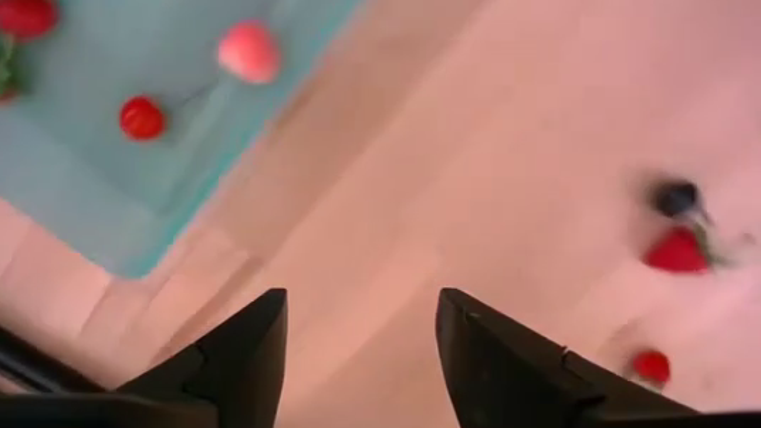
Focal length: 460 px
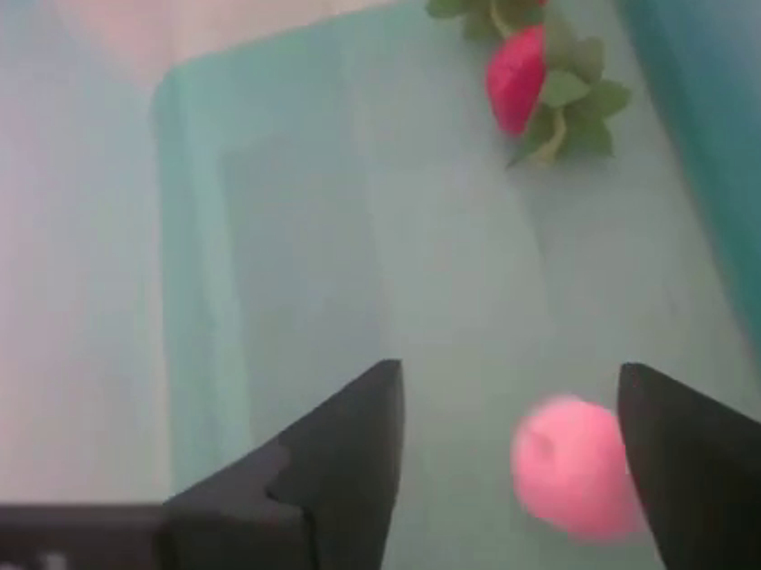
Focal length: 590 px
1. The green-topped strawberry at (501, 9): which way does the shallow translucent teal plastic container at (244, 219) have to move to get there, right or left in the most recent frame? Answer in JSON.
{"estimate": "right"}
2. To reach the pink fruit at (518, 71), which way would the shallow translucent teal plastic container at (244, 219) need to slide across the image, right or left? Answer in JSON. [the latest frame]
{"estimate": "right"}
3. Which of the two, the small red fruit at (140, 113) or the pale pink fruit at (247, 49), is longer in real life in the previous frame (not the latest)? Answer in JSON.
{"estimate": "pale pink fruit"}
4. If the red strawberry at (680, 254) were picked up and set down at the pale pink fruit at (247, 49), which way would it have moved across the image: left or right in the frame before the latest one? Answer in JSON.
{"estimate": "left"}
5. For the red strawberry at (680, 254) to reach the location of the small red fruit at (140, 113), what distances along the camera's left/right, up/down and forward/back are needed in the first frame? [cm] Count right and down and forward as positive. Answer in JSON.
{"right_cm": -34.1, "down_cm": -8.4, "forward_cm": -3.4}
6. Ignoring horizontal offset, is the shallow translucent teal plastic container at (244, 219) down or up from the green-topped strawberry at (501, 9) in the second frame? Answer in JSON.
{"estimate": "down"}
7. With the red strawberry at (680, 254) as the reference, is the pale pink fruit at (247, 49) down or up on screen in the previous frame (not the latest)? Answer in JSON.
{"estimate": "up"}
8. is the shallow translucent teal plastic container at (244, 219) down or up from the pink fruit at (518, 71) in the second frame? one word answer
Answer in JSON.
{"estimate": "down"}
